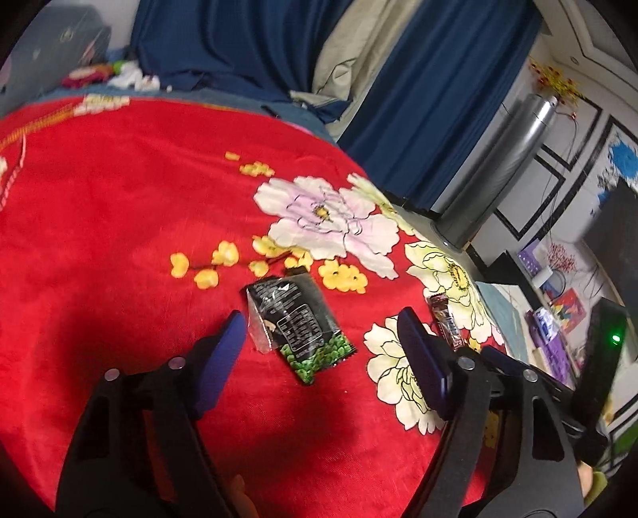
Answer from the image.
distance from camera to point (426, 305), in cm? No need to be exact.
That's 23 centimetres.

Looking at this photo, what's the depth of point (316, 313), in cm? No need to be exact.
About 15 centimetres.

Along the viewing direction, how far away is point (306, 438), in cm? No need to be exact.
Roughly 10 centimetres from the viewpoint.

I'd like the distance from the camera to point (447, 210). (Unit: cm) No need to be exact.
That's 219 centimetres.

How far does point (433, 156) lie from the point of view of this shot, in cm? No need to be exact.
Close to 179 centimetres.

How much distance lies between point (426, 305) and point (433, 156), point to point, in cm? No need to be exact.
Straight line: 198 centimetres.

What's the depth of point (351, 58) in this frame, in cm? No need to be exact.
It's roughly 107 centimetres from the lens.

